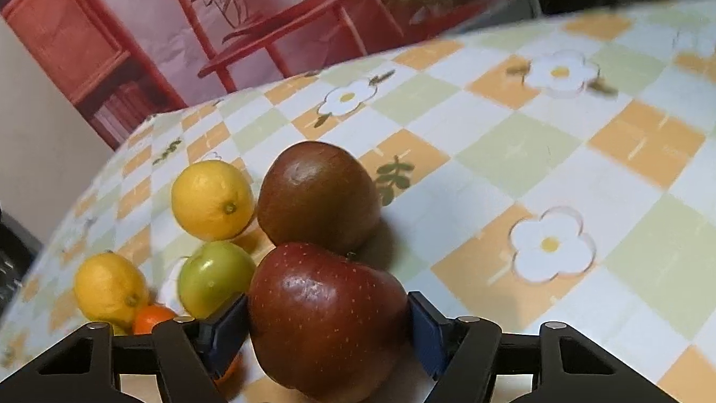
[request] Compute the depth of the round yellow lemon at pixel (212, 200) in camera coordinates. (in millimeters) A rough figure will do. Spell it out.
[reply] Two hundred forty-one millimetres.
[request] Which is farther out, the big glossy dark-red apple at pixel (327, 320) or the small green apple at pixel (215, 277)?
[reply] The small green apple.
[request] distance from camera to the duller brownish-red apple at pixel (319, 198)? (in millimeters) A rough figure will do. Spell it out.
[reply] One hundred seventy millimetres.
[request] Please compute the straight-line distance between the duller brownish-red apple at pixel (319, 198) and the round yellow lemon at pixel (212, 200). (in millimeters) A rough figure will do. Spell it out.
[reply] Ninety-eight millimetres.
[request] For my lab report, what is the width of the big glossy dark-red apple at pixel (327, 320)? (in millimeters) A rough figure will do. Spell it out.
[reply] Fifty-three millimetres.
